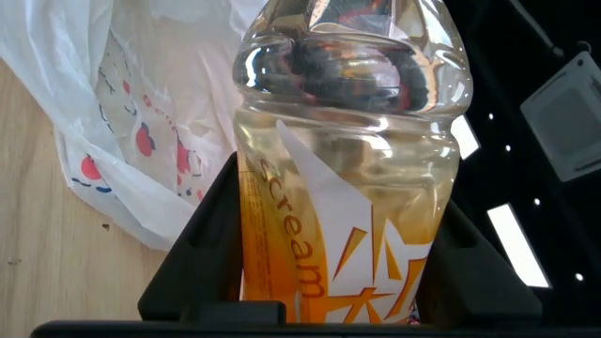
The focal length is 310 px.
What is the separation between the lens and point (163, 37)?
380 mm

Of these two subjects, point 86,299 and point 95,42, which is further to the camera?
point 95,42

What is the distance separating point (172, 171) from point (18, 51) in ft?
0.618

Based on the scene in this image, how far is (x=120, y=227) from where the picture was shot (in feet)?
0.712

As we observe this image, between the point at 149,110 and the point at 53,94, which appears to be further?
the point at 149,110

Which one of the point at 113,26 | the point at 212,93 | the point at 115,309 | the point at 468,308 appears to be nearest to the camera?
the point at 468,308

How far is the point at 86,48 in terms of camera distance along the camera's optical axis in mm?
216

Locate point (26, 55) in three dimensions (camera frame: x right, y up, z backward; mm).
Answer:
(-139, 57, -157)

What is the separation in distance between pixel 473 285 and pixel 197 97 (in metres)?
0.434

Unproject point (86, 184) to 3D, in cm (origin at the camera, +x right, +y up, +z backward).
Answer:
(-12.9, -1.1, -18.7)

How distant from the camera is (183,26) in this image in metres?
0.374

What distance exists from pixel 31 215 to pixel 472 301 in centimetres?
19.2

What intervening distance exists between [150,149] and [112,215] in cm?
11.0

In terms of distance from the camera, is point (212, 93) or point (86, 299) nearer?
point (86, 299)

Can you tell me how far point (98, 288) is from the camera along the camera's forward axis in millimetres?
182

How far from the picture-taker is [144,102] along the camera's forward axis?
1.053 ft

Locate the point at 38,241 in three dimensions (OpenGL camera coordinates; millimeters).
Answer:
(-130, -37, -153)

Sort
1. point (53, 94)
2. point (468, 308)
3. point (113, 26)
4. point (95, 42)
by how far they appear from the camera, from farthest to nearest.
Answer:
point (113, 26) → point (95, 42) → point (53, 94) → point (468, 308)

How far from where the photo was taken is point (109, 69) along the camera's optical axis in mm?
269

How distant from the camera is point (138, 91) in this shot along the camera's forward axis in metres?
0.318

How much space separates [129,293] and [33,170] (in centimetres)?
10.0

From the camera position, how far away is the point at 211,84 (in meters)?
0.439
